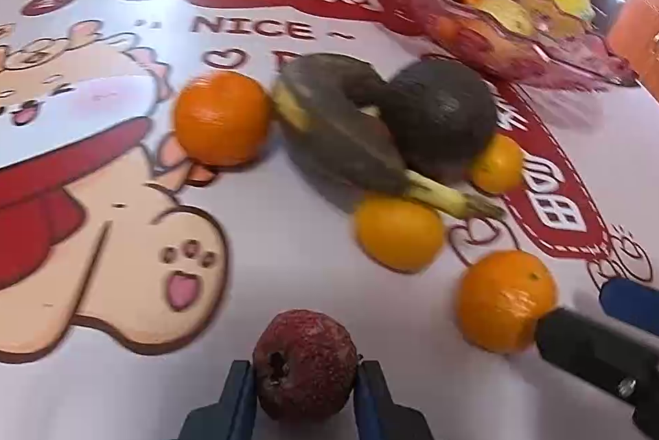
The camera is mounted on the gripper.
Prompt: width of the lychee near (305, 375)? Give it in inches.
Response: 1.1 inches

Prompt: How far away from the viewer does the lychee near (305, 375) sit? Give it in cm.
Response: 11.0 centimetres

